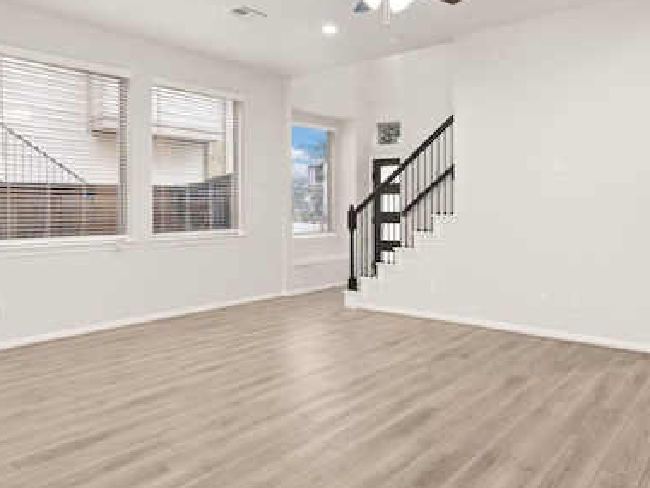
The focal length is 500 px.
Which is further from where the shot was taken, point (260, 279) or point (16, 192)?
point (260, 279)

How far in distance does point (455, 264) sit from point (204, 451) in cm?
341

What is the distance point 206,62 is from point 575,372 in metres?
5.32

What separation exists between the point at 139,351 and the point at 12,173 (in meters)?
2.05

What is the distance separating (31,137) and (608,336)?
5675 mm

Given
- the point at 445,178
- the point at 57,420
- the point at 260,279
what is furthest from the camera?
the point at 260,279

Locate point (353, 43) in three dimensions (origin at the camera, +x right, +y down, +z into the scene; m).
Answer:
(0.34, -2.28, 5.59)

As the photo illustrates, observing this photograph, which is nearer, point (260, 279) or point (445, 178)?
point (445, 178)

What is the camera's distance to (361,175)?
30.2ft

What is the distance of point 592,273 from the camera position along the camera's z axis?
440 cm

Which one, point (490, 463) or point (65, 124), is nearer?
point (490, 463)

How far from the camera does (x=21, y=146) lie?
5.06 metres

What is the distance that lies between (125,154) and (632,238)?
204 inches

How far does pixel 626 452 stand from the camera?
2496 millimetres

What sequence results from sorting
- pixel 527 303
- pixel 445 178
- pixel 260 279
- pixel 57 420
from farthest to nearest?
pixel 260 279 > pixel 445 178 > pixel 527 303 > pixel 57 420

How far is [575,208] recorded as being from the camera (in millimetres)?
4460

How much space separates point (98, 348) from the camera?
4.92 metres

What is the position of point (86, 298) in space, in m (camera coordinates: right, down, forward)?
(-2.35, 0.53, 5.51)

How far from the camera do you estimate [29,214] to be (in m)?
5.19

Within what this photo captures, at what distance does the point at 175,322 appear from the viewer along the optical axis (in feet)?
19.3

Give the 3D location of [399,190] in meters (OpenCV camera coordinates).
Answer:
(1.06, -0.75, 6.90)

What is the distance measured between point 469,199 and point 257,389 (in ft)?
9.62

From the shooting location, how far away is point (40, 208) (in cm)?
525
